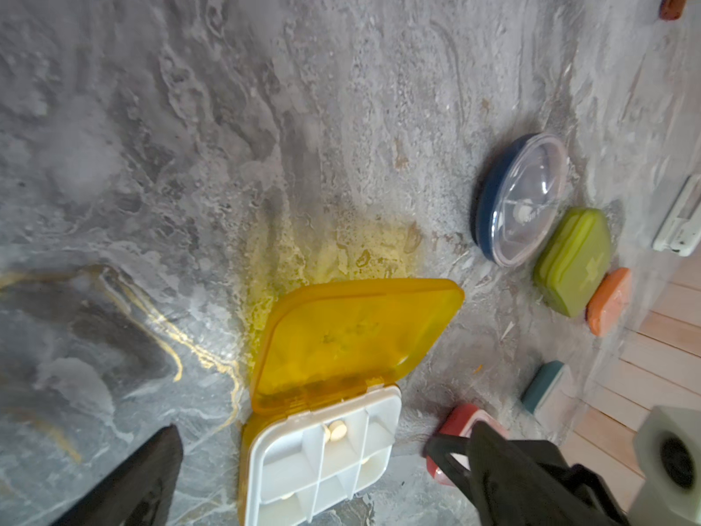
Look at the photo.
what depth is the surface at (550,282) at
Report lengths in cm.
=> 25.6 centimeters
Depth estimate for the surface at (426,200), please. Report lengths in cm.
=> 16.0 centimeters
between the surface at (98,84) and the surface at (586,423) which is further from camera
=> the surface at (586,423)
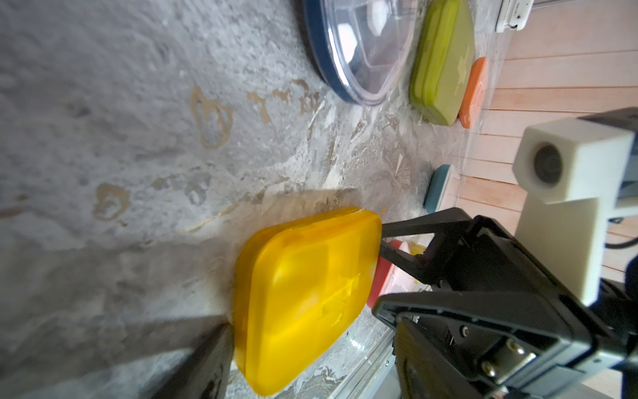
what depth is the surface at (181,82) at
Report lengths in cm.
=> 6.1 centimeters
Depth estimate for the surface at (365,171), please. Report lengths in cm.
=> 15.3 centimeters
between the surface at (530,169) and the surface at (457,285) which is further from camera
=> the surface at (457,285)
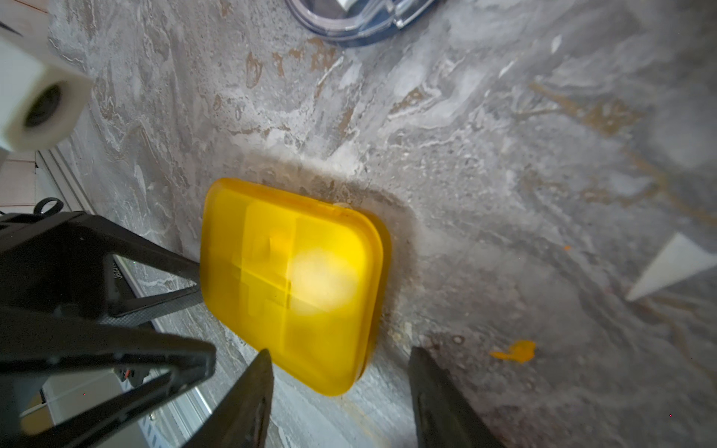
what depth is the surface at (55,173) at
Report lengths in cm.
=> 34.5 centimeters
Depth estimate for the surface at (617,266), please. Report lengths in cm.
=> 6.8 centimeters
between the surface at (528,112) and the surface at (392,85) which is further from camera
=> the surface at (392,85)
